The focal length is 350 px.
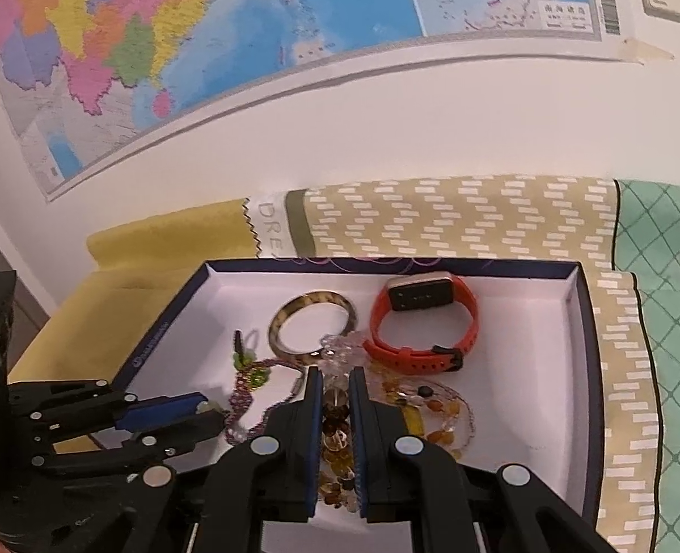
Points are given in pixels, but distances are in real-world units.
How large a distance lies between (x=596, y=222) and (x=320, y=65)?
25.2 cm

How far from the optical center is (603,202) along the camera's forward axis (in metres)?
0.206

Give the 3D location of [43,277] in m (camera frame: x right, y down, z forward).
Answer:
(-1.111, -0.011, 0.957)

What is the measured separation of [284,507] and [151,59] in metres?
0.401

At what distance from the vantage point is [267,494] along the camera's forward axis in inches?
2.53

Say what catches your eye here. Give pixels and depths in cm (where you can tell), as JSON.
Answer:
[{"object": "map", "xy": [216, 10], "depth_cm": 22.8}, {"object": "flower-bead bracelet", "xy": [337, 436]}]

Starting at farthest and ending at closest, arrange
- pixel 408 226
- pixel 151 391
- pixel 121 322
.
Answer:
pixel 121 322 → pixel 408 226 → pixel 151 391

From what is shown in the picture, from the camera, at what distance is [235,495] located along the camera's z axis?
5.8 centimetres

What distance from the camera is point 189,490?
0.212ft

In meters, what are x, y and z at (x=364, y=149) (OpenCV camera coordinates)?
(0.021, -0.109, 0.285)

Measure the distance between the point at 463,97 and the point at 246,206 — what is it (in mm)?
233

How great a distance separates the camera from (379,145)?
277mm

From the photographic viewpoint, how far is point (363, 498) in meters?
0.066

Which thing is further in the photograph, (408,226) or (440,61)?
(408,226)

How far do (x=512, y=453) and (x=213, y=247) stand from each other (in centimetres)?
36.4

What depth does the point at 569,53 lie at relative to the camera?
169 millimetres

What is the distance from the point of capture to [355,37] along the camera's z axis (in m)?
0.221

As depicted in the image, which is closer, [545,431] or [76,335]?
[545,431]
